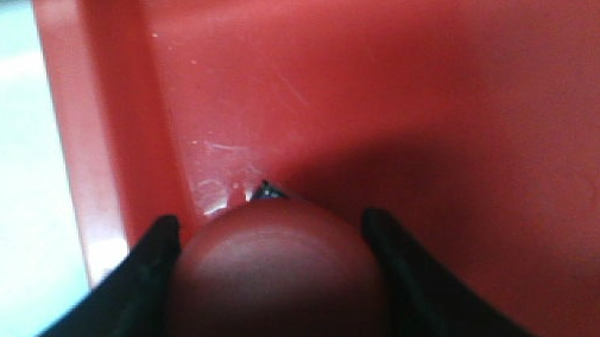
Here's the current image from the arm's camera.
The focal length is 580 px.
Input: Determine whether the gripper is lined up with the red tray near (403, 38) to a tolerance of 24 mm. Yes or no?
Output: no
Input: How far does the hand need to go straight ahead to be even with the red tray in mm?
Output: 79 mm
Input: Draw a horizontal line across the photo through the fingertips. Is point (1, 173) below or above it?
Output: above
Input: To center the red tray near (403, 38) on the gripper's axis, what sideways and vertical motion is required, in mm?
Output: 38 mm to the right and 25 mm up
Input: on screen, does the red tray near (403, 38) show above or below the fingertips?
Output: above
